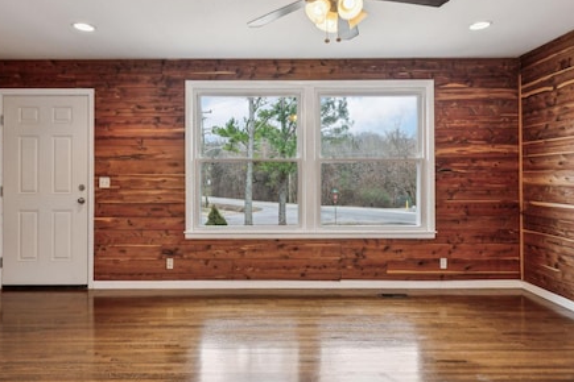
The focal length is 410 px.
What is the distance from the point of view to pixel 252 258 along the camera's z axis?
426 centimetres

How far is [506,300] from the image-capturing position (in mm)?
4020

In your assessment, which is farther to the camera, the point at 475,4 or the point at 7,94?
the point at 7,94

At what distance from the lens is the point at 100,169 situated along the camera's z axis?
4131mm

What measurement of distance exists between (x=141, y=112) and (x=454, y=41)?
3.14 metres

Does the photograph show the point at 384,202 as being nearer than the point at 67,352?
No

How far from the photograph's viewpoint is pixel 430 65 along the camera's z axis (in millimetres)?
4360

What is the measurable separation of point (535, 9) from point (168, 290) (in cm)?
400

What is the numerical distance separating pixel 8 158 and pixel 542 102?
213 inches

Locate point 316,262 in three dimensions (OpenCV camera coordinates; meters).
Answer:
(0.29, 0.75, 4.31)

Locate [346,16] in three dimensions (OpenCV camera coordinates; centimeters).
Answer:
(32, -96, 223)

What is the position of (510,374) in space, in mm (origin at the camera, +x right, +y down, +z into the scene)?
(1329, 1103, 2588)

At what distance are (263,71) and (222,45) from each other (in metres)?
0.61

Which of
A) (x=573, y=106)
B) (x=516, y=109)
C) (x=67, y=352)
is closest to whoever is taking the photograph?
(x=67, y=352)

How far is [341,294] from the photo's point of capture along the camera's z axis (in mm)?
4105

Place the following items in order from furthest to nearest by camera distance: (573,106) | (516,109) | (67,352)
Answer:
(516,109) > (573,106) > (67,352)

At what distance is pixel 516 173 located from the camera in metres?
4.45

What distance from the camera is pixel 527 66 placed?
427 cm

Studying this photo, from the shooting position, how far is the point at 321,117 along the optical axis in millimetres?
4349

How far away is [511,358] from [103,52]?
4.22 metres

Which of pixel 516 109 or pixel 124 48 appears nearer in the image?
pixel 124 48

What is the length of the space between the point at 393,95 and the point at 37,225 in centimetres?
403

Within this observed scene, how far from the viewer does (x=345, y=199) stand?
4403 mm
